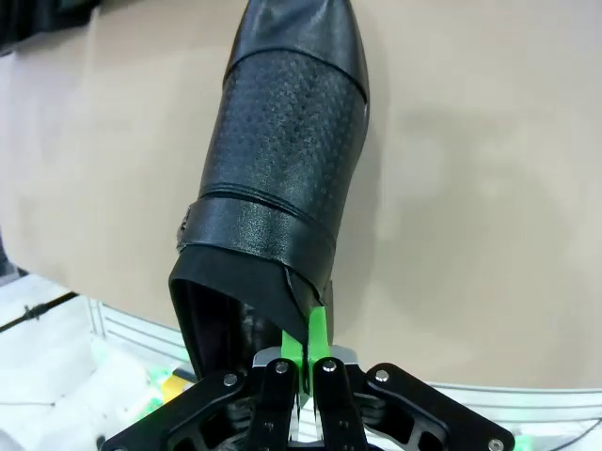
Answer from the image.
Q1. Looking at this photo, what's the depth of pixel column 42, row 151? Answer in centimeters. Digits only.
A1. 36.1

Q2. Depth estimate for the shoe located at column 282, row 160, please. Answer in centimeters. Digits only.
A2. 13.0

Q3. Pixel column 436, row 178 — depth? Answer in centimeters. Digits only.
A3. 23.5

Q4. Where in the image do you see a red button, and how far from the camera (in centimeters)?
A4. not in view

